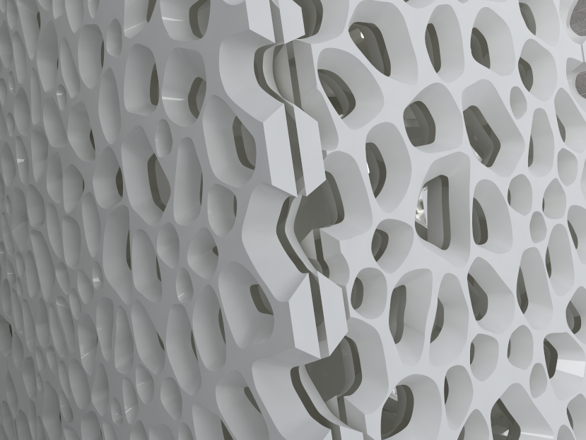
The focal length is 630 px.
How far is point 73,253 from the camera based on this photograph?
6.30 ft

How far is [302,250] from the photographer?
1183 mm

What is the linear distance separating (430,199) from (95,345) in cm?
112

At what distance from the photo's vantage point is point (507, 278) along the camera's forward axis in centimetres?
142

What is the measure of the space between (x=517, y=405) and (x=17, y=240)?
181cm

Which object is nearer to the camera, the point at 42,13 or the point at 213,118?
the point at 213,118

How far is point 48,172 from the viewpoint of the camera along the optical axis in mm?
1960

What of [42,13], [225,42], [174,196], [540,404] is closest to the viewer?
[225,42]

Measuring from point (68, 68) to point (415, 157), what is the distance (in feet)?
3.47

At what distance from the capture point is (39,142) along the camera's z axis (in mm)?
2058

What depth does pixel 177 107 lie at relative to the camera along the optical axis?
51.9 inches

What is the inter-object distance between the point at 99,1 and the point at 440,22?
81 cm

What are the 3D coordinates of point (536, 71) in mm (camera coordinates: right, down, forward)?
(648, -395, 1654)

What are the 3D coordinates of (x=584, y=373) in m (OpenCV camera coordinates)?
(0.74, 0.39, 1.58)

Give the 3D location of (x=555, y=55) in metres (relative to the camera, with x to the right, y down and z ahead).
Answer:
(0.70, -0.44, 1.64)

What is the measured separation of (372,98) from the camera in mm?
1233

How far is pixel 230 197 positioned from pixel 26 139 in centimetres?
117

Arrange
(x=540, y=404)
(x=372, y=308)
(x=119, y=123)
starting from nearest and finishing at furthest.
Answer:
(x=372, y=308)
(x=540, y=404)
(x=119, y=123)

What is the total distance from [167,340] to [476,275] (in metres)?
0.72

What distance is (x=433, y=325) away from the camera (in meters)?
1.37

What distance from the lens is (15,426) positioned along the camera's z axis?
2644 millimetres

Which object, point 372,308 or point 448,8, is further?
point 448,8

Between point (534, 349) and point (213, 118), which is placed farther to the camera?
point (534, 349)
